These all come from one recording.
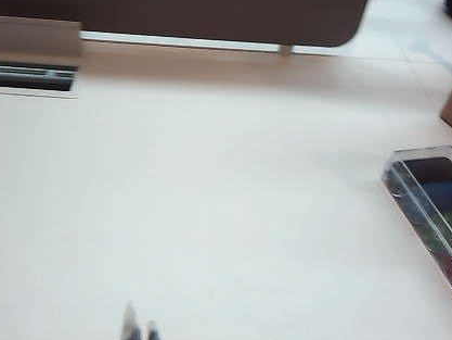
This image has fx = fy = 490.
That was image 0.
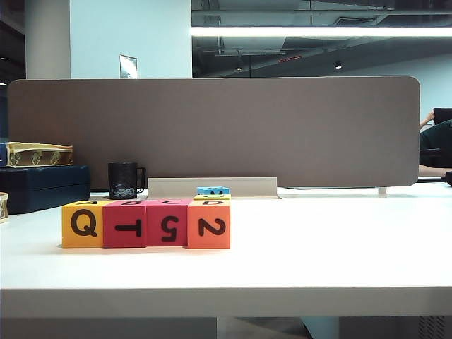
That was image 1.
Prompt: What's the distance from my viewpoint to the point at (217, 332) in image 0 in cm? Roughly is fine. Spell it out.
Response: Forty-four centimetres

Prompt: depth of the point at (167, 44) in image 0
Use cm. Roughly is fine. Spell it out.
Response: Seventy-nine centimetres

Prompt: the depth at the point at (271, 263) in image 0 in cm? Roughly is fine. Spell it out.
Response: Fifty centimetres

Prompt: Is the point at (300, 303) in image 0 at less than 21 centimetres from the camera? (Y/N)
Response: N

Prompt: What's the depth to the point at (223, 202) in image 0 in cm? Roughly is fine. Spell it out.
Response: Fifty-five centimetres

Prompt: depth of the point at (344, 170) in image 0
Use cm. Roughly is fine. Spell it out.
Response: Sixty-one centimetres

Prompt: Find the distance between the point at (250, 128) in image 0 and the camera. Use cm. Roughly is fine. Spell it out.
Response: Sixty-five centimetres

